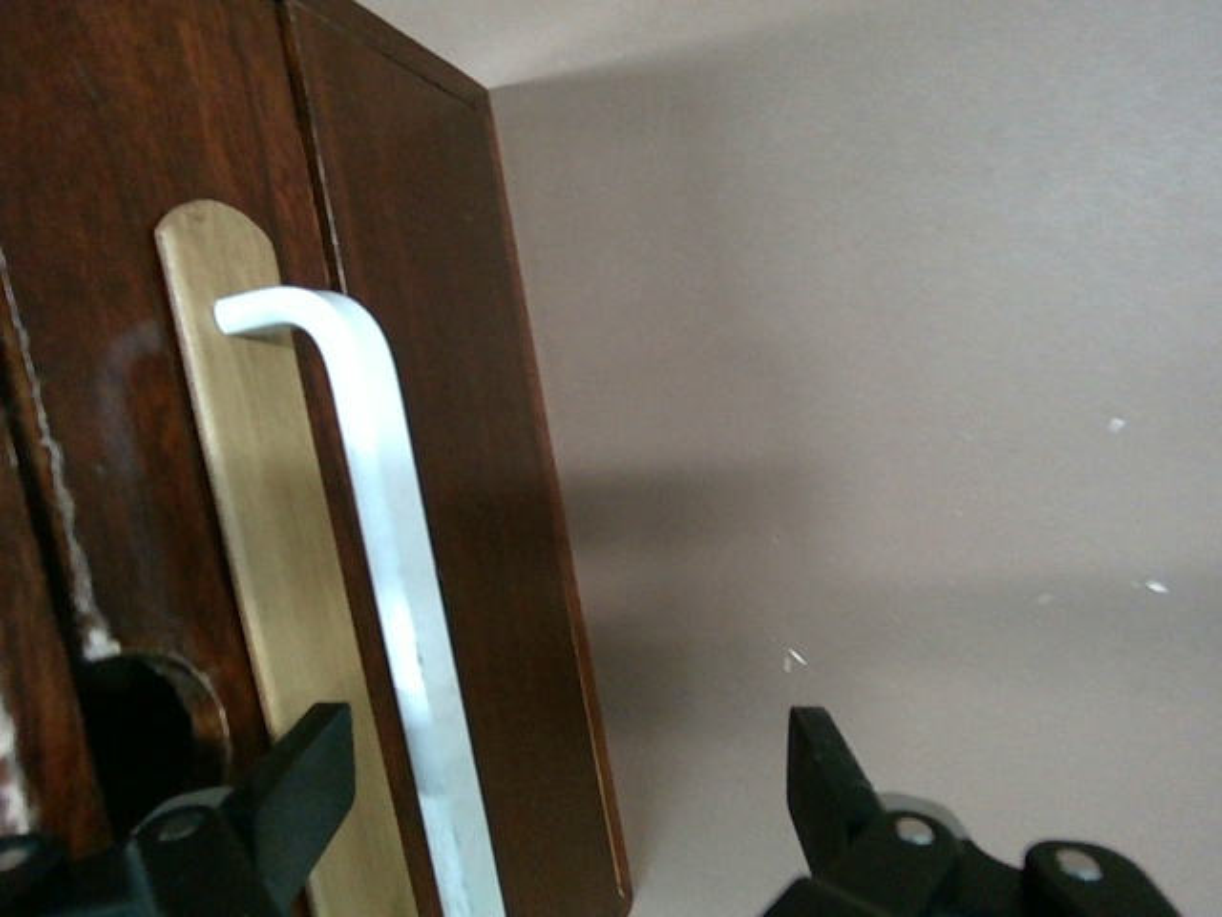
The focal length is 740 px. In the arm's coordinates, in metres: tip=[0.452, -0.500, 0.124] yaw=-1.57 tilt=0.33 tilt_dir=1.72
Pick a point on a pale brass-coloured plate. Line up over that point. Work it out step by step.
Pale brass-coloured plate: at (258, 575)
Going straight down, the gripper lands at: (703, 579)
Gap right in the image ≈ -0.055 m
Gap up in the image ≈ 0.043 m
Image right, in the arm's axes = (cos(yaw), sin(yaw)) = (cos(-1.57), sin(-1.57)) = (0.001, -1.000)
Image up, in the arm's axes = (-sin(yaw), cos(yaw)) = (1.000, 0.001)
Move = gap right × image right + gap up × image up = -0.055 × (0.001, -1.000) + 0.043 × (1.000, 0.001) = (0.043, 0.055) m
Target = tip + move = (0.452, -0.500) + (0.043, 0.055) = (0.495, -0.445) m
Distance to move = √(0.043² + 0.055²) = 0.070 m
Lined up before moving (within 0.02 m)? 0.070 ≥ 0.02, so no
